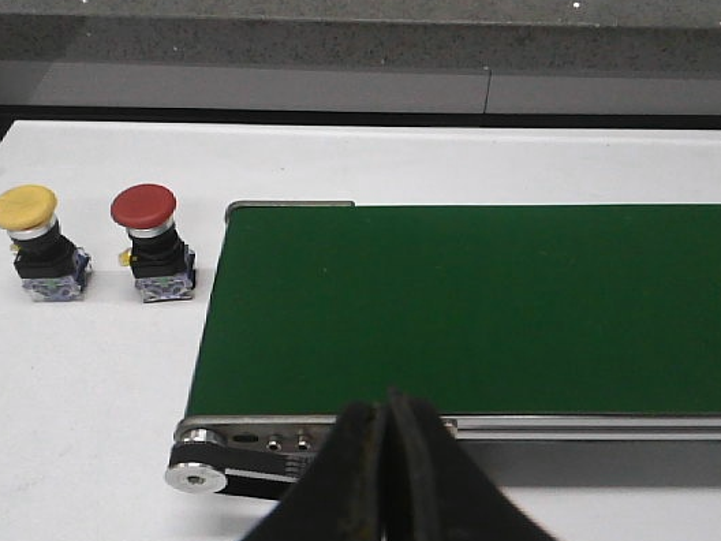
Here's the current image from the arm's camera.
[request] If the wrist camera were aimed at the yellow button near (27, 205), which way should it pan to aim at the red button near (145, 205), right or left? Answer in JSON.
[reply] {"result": "right"}
[request] Where would you grab the red button near (145, 205), its left or right side, to pull it in toward the middle of the image? Answer in JSON.
[reply] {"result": "right"}
[request] Starting at the middle of the photo, does the path to the yellow button near (27, 205) head towards or away from the right border? Answer in JSON.
[reply] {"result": "away from"}
